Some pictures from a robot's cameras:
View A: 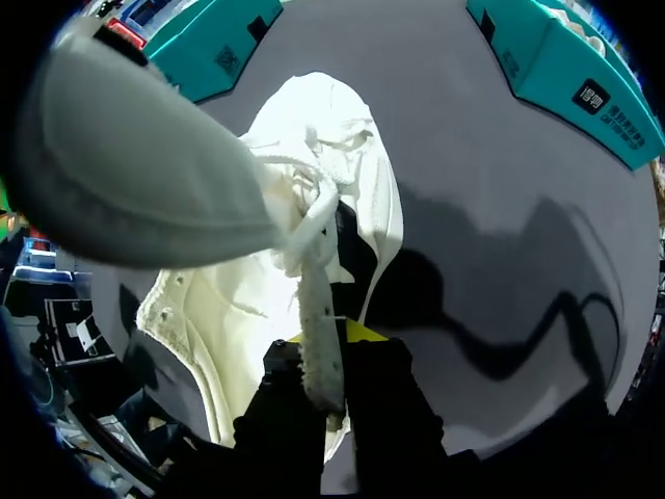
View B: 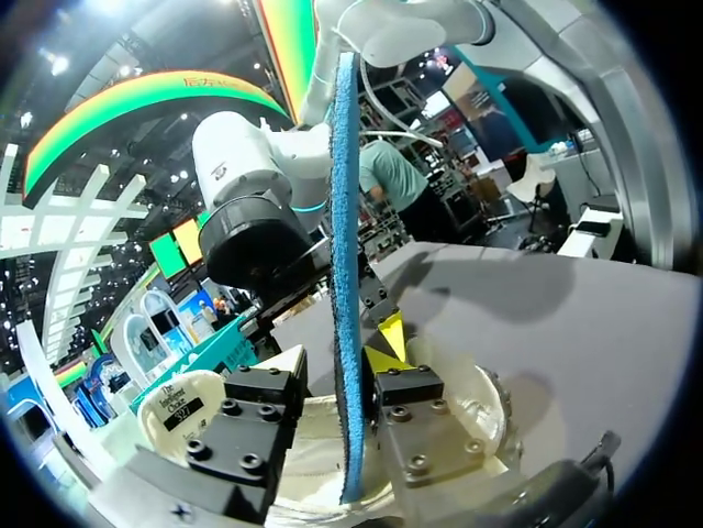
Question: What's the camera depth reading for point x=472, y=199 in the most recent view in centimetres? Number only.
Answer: 235.2

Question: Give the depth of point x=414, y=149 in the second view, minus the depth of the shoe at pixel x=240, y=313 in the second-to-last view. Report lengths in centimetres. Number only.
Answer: 223.8

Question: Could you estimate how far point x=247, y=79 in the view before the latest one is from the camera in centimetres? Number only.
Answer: 25.3

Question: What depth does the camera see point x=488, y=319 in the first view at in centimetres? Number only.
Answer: 15.6

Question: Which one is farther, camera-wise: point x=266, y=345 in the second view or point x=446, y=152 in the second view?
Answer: point x=446, y=152 in the second view

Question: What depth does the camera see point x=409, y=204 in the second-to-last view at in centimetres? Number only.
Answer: 18.5

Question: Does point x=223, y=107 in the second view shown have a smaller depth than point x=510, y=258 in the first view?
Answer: no

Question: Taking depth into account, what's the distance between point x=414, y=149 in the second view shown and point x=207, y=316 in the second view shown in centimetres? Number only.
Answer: 586.6

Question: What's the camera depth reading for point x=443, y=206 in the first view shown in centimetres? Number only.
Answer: 17.8

